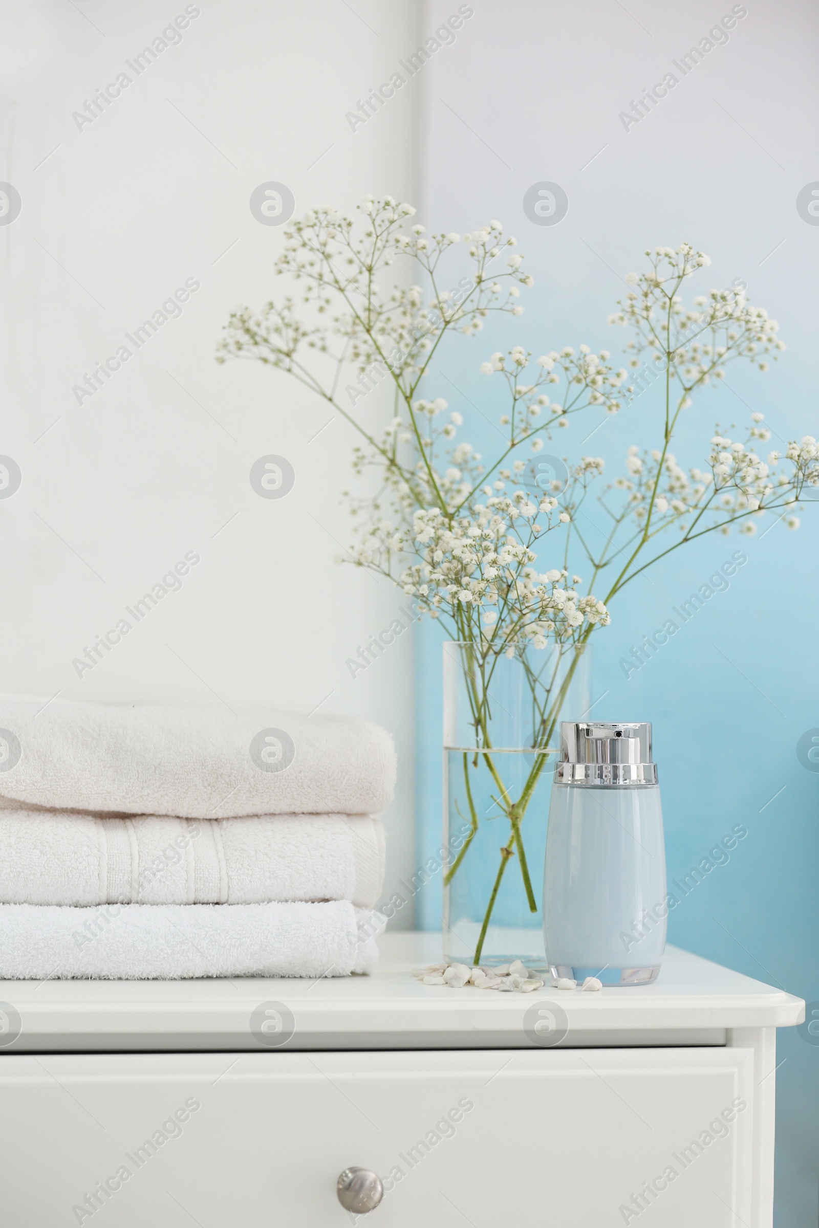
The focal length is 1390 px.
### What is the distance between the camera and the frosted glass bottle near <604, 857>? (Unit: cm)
86.2 cm

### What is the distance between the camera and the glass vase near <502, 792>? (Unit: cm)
91.6 cm

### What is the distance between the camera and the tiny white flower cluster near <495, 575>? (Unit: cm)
88.8 cm

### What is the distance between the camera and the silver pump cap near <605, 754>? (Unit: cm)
87.1 cm

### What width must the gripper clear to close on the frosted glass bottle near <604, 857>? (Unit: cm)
7.2 cm

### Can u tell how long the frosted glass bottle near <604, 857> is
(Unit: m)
0.161 m

